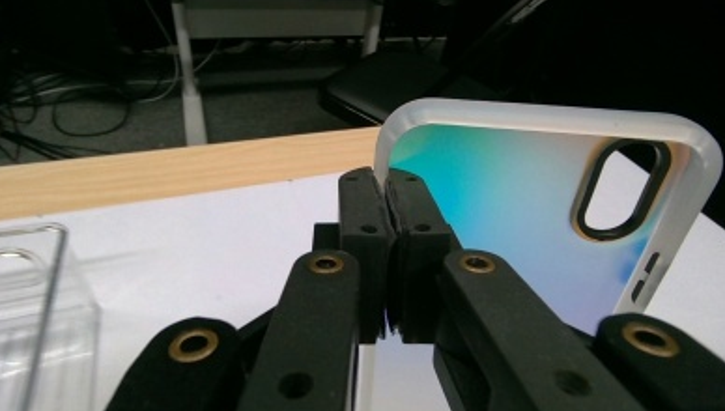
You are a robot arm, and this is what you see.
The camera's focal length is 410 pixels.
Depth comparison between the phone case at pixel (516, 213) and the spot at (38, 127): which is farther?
the spot at (38, 127)

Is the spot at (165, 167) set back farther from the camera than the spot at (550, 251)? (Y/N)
Y

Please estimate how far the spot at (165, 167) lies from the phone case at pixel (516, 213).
around 34.4 cm

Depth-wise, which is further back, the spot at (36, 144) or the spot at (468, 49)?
the spot at (36, 144)

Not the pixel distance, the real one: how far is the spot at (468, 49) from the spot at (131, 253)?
around 61.7 cm

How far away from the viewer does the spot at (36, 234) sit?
around 28.6 cm

